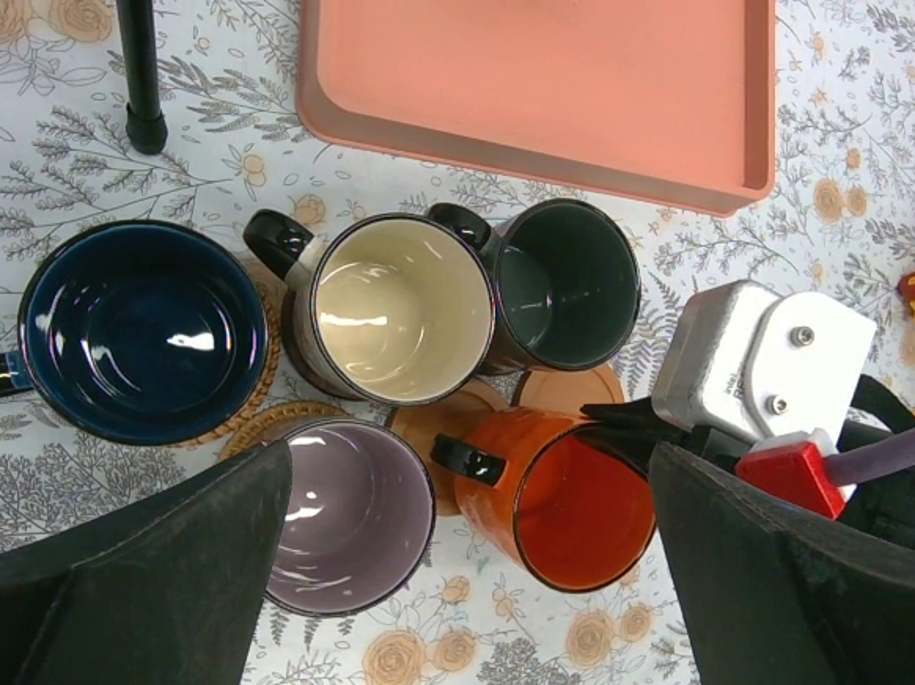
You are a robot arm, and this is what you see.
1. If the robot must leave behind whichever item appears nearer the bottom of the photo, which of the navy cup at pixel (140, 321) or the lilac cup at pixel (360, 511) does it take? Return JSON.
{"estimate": "the navy cup"}
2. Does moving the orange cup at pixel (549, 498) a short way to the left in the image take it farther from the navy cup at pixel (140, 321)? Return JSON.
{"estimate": "no"}
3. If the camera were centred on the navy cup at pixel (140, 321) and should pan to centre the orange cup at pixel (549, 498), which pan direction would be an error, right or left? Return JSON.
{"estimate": "left"}
